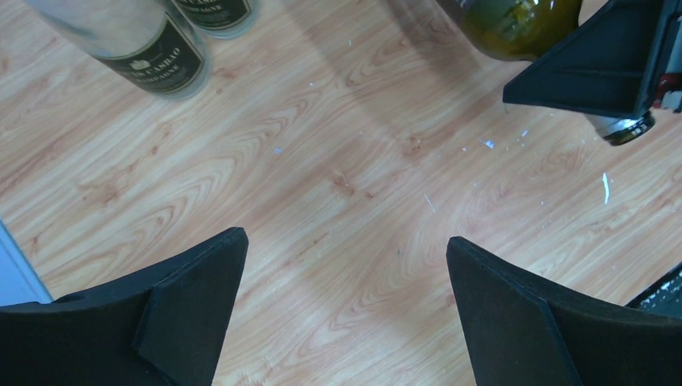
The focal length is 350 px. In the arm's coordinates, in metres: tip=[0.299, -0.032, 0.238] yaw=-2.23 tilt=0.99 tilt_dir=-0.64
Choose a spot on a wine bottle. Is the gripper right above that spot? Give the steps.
Wine bottle: at (223, 18)
Where the gripper would land: (353, 239)
Error right in the image ≈ -0.133 m
Error up in the image ≈ 0.219 m
Image right, in the arm's axes = (cos(yaw), sin(yaw)) = (cos(-2.23), sin(-2.23)) = (-0.612, -0.790)
Image up, in the arm's axes = (-sin(yaw), cos(yaw)) = (0.790, -0.612)
Move = error right × image right + error up × image up = -0.133 × (-0.612, -0.790) + 0.219 × (0.790, -0.612) = (0.254, -0.029) m
New position = tip + move = (0.299, -0.032) + (0.254, -0.029) = (0.553, -0.061) m
Length of the move = √(0.254² + (-0.029)²) = 0.256 m
Lined up (within 0.02 m)? 0.256 ≥ 0.02, so no
